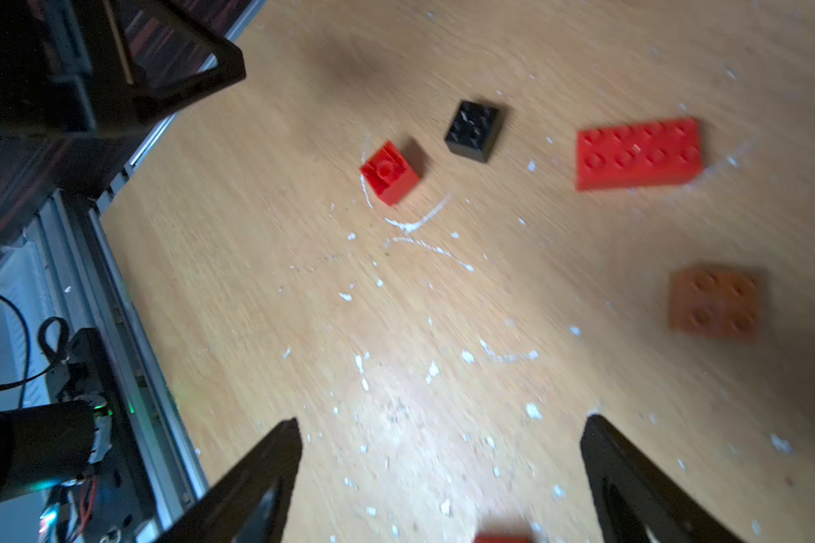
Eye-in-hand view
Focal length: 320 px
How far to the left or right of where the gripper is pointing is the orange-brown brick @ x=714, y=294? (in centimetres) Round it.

Should be 14 cm right.

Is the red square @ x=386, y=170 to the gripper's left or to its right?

Left, no doubt.

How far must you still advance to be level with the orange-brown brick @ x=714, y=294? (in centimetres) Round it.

The orange-brown brick @ x=714, y=294 is 8 cm ahead.

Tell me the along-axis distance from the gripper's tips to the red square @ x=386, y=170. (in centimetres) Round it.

That'd be 18 cm.

